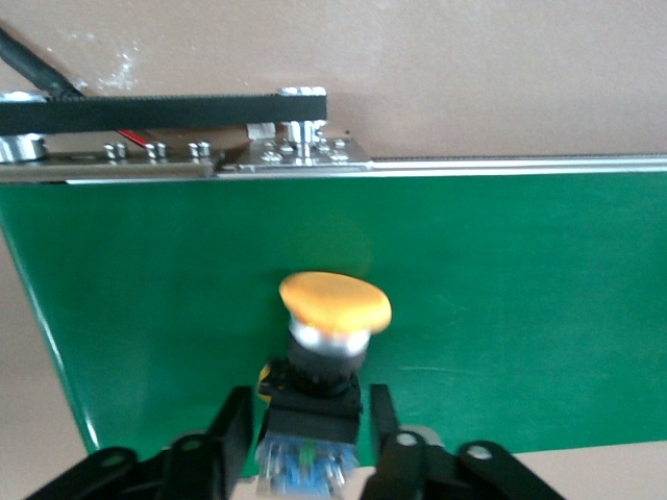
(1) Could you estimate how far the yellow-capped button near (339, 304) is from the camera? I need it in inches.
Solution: About 5.4 inches
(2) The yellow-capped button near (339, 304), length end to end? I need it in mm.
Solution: About 42 millimetres
